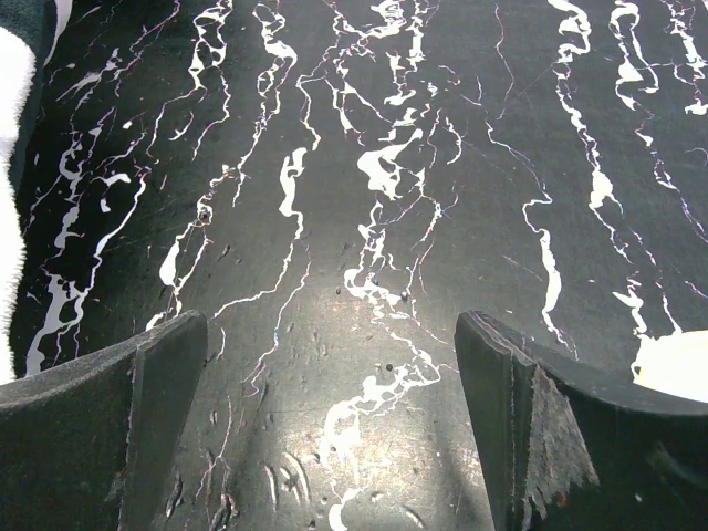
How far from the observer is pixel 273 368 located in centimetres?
20.2

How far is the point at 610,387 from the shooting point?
0.076 m

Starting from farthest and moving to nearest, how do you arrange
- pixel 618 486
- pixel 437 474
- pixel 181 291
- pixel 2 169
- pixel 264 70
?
1. pixel 264 70
2. pixel 181 291
3. pixel 437 474
4. pixel 2 169
5. pixel 618 486

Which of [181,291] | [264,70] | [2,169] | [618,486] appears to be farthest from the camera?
[264,70]

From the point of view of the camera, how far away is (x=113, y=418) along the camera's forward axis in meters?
0.088

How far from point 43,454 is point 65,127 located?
294 millimetres

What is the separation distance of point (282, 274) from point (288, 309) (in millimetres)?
20

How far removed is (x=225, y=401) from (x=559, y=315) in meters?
0.161

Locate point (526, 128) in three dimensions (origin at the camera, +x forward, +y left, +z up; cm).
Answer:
(27.1, -10.7, 8.8)

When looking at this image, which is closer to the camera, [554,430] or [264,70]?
[554,430]

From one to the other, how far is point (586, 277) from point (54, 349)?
0.266 metres

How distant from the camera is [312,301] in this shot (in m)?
0.218

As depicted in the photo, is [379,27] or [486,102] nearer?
[486,102]

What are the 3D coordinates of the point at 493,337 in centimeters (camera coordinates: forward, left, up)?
(11.7, -3.7, -1.8)

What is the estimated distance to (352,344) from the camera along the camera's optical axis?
20.6 cm

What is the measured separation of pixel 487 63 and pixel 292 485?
29.1 centimetres

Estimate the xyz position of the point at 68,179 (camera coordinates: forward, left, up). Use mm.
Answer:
(266, 177, 55)

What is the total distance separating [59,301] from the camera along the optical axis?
8.81 inches

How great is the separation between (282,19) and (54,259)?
245 millimetres

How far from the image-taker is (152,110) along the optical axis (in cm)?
29.5

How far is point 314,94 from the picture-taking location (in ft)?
0.970

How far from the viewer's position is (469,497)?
0.565ft

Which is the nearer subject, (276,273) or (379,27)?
(276,273)
